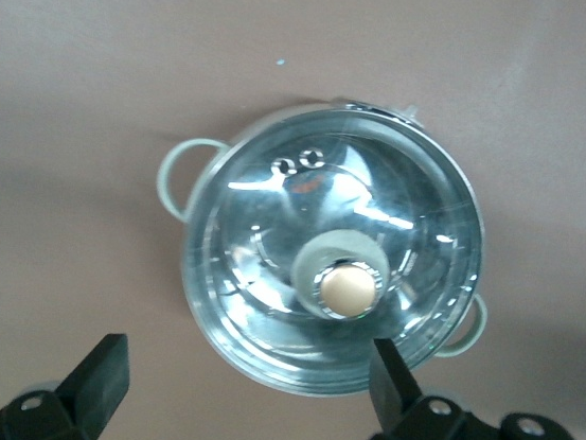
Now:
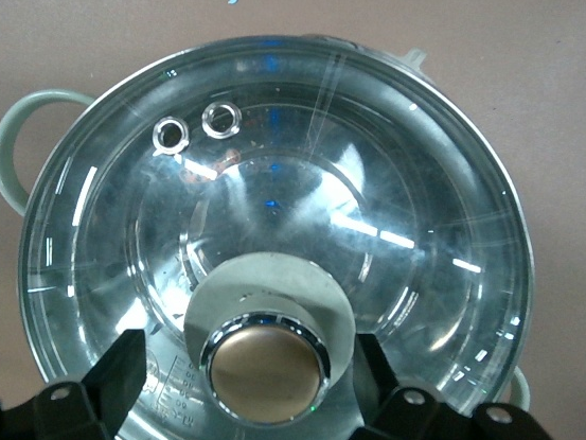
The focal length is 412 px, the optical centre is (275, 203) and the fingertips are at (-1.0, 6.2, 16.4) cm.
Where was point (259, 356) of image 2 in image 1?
[347, 280]
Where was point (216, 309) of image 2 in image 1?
[314, 262]
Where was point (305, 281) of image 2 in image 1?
[361, 244]
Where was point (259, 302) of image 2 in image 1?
[340, 255]
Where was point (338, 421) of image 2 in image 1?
[380, 324]
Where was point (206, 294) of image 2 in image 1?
[308, 254]
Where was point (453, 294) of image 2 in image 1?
[438, 255]
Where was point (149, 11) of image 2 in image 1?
[222, 70]
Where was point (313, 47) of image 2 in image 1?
[348, 112]
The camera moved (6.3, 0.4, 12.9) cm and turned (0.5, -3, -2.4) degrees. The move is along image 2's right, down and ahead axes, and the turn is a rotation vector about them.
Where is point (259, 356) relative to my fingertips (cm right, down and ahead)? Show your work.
Same point in image 1: (347, 280)
Lens distortion: small
Without the rotation = (347, 280) rotated by (-0.5, 3, 2.4) degrees = (366, 288)
Parallax in x = 366 - 259 = 107 px
Pixels from centre = 366 - 275 = 91 px
Depth = (focal length × move right - pixels from centre × move ahead) / parallax = (412 × 6.3 - 91 × 12.9) / 107 = (2595.6 - 1173.9) / 107 = 1421.7 / 107 = 13.3 cm
Right of the camera = (x - centre x) × depth / focal length = (259 - 275) × 13.3 / 412 = -0.5 cm
Down from the camera = (y - centre y) × depth / focal length = (356 - 203) × 13.3 / 412 = 4.9 cm
Offset = (right, down, depth) - fingertips = (-0.5, 4.9, 13.3) - (-1.0, 6.2, 16.4) = (0.5, -1.3, -3.1) cm
Would the fingertips close on that exact spot? maybe
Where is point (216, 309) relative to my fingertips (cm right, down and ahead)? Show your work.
Same point in image 1: (314, 262)
Lens distortion: small
Without the rotation = (314, 262) rotated by (-0.5, 3, 2.4) degrees = (333, 268)
Parallax in x = 333 - 216 = 117 px
Pixels from centre = 333 - 275 = 58 px
Depth = (focal length × move right - pixels from centre × move ahead) / parallax = (412 × 6.3 - 58 × 12.9) / 117 = (2595.6 - 748.2) / 117 = 1847.4 / 117 = 15.8 cm
Right of the camera = (x - centre x) × depth / focal length = (216 - 275) × 15.8 / 412 = -2.3 cm
Down from the camera = (y - centre y) × depth / focal length = (309 - 203) × 15.8 / 412 = 4.1 cm
Offset = (right, down, depth) - fingertips = (-2.3, 4.1, 15.8) - (-1.0, 6.2, 16.4) = (-1.3, -2.1, -0.6) cm
Would the fingertips close on that exact spot? no
